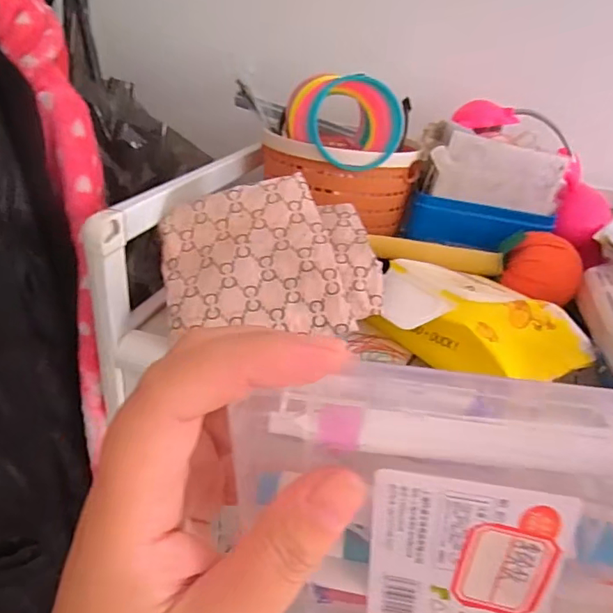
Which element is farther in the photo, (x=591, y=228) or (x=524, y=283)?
(x=591, y=228)

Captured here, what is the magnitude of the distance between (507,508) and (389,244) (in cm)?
35.3

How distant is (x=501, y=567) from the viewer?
147mm

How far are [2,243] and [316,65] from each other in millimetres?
614

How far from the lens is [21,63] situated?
342mm

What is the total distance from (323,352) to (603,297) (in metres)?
0.362

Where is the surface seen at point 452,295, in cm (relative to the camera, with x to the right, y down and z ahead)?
(11.0, -0.8, 37.6)

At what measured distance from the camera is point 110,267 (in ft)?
1.125

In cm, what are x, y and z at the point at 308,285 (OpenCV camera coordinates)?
(0.1, -1.5, 34.9)

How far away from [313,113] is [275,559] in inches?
16.06

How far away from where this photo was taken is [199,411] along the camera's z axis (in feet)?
0.407

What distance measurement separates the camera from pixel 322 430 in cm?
14.1

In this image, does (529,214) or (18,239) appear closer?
(18,239)

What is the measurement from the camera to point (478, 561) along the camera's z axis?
149mm

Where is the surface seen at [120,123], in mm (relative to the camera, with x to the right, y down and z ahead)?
(-191, -188, 510)

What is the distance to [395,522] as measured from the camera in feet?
0.488

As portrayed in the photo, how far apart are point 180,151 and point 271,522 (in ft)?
1.588

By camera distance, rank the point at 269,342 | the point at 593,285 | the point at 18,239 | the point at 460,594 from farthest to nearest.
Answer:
the point at 593,285 → the point at 18,239 → the point at 460,594 → the point at 269,342

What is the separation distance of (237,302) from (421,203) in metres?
0.252

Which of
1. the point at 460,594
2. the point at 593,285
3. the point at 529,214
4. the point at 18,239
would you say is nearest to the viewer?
the point at 460,594

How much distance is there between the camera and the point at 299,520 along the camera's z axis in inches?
5.42

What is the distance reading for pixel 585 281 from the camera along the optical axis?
1.452ft

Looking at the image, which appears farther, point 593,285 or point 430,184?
point 430,184
